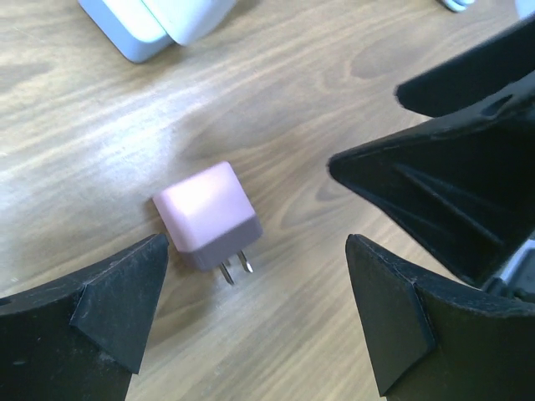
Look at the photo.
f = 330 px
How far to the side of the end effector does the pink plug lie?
2.4 centimeters left
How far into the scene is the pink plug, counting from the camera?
15.9 centimeters
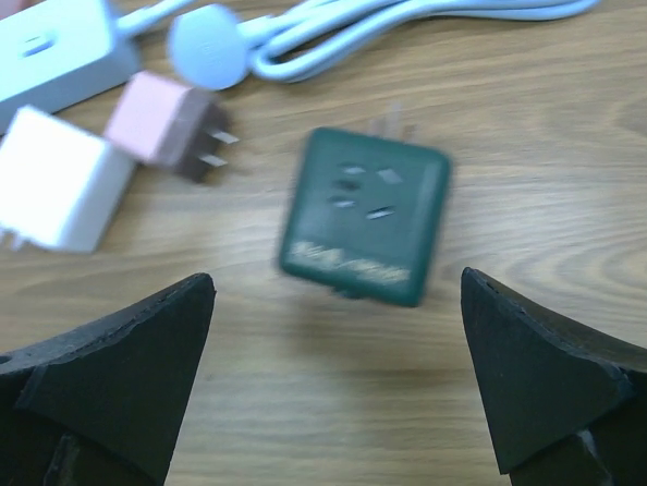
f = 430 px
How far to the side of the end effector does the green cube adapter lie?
1.0 centimeters right
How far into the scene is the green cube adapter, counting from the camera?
14.9 centimeters
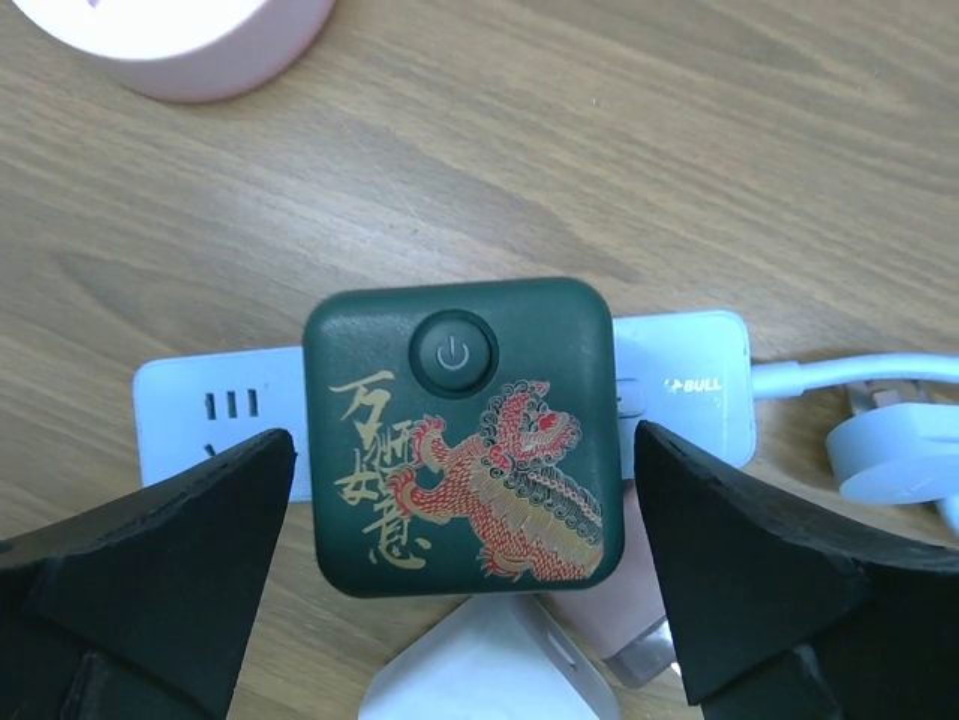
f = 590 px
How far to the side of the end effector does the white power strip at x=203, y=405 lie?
7.4 centimeters left
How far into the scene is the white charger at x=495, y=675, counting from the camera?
16.1 centimeters
